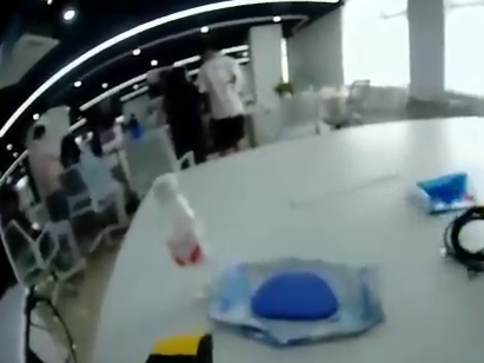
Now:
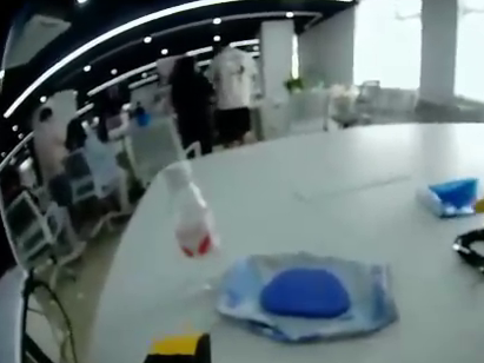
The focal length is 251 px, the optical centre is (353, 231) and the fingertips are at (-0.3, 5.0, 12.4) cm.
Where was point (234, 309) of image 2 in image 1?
[226, 315]
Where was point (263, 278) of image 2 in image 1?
[252, 284]
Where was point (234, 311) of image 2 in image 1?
[227, 317]
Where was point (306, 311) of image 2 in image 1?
[296, 314]
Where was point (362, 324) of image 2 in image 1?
[351, 325]
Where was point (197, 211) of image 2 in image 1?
[186, 222]
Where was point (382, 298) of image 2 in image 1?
[369, 299]
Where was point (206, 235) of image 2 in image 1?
[196, 244]
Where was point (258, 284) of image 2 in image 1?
[248, 290]
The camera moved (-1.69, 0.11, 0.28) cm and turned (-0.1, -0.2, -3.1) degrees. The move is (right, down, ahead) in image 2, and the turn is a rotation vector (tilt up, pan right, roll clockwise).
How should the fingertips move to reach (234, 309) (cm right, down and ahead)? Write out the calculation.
Match in image 1: (226, 315)
Lens distortion: too large to triangulate
Estimated depth ≈ 26.2 cm
Right of the camera ≈ -14.1 cm
Down from the camera ≈ 9.3 cm
Offset = (right, down, depth) − fingertips = (-14.1, 9.3, 26.2) − (-0.3, 5.0, 12.4) = (-13.8, 4.3, 13.8) cm
Would closing now pinch that exact spot? no
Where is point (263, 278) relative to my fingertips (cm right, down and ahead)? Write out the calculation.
Match in image 1: (252, 284)
Lens distortion: too large to triangulate
Estimated depth ≈ 31.2 cm
Right of the camera ≈ -11.9 cm
Down from the camera ≈ 6.3 cm
Offset = (right, down, depth) − fingertips = (-11.9, 6.3, 31.2) − (-0.3, 5.0, 12.4) = (-11.6, 1.3, 18.8) cm
Would closing now pinch that exact spot? no
